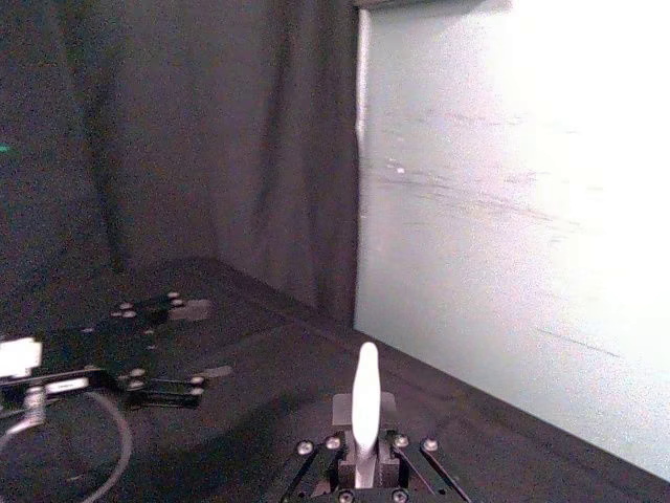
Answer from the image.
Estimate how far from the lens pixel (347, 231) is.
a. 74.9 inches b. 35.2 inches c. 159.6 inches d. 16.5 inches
b. 35.2 inches
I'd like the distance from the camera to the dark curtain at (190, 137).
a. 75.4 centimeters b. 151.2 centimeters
a. 75.4 centimeters
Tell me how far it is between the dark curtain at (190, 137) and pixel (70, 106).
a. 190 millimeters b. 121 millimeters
a. 190 millimeters
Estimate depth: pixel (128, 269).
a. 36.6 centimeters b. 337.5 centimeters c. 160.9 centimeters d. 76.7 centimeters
d. 76.7 centimeters
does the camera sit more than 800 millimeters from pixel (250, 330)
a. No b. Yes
a. No
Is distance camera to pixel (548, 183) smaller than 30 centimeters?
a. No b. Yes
a. No
